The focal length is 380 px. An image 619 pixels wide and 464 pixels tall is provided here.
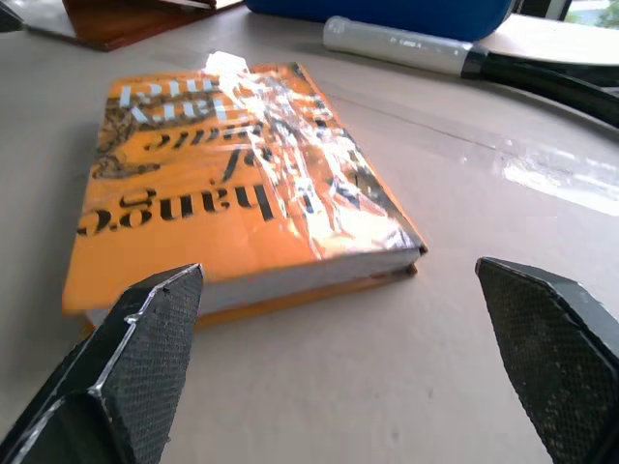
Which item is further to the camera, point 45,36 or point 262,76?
point 45,36

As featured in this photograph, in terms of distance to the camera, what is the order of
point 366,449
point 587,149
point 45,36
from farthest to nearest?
point 45,36, point 587,149, point 366,449

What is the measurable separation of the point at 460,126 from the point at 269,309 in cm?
21.3

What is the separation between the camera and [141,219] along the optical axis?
15.5 centimetres

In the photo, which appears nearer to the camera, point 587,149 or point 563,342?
point 563,342

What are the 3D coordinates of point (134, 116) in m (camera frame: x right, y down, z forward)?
(-0.097, -0.066, 0.217)

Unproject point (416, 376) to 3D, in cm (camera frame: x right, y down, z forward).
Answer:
(4.1, 5.3, 13.7)

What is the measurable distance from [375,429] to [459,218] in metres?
0.12

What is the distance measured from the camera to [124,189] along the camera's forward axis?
6.64 inches

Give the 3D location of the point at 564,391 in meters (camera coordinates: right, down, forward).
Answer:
(0.047, 0.029, 0.068)

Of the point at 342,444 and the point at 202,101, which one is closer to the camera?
the point at 342,444

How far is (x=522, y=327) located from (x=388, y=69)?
33.6cm

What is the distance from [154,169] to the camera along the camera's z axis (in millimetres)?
179

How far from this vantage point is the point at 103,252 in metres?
0.14

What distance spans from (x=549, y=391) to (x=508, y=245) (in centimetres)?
13.1

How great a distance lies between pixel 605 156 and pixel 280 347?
25.1cm

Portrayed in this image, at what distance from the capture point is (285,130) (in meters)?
0.21

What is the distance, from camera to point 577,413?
0.06m

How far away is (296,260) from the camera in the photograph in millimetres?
144

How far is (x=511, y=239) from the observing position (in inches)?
7.54

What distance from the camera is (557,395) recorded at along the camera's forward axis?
69 millimetres

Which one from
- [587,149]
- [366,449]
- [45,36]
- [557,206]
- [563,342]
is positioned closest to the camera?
[563,342]

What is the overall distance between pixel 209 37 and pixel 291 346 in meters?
0.41
